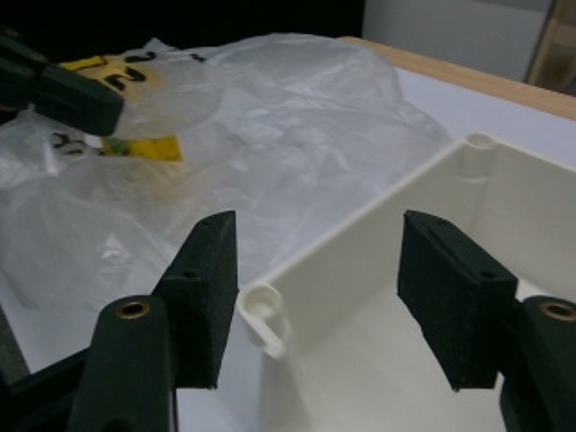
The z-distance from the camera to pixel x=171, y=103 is 28.4 cm.
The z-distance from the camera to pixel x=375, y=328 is 23.8 cm.
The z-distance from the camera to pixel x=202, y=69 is 30.3 cm.
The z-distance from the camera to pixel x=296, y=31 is 128.0 cm.
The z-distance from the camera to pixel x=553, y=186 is 22.3 cm.
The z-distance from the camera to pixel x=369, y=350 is 22.8 cm.
